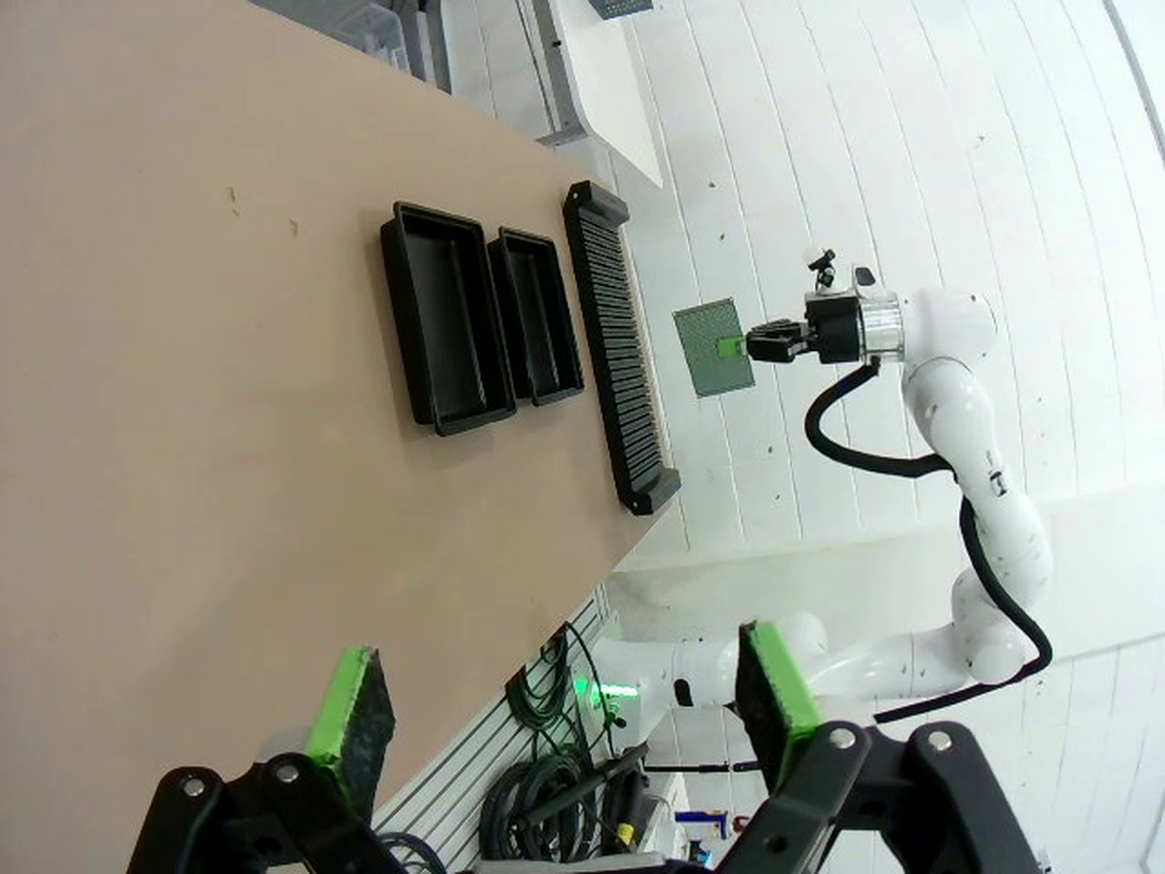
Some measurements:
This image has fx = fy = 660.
Along whichever side is longest, how long is the held BCB (centimetres)? Digits only.
11.5
20 cm: is the held BCB wider than that? Return a boolean.
false
Between the held BCB @ x=710, y=348 and the trays @ x=446, y=315, what's the distance (centimetres)? Digits only.
36.3
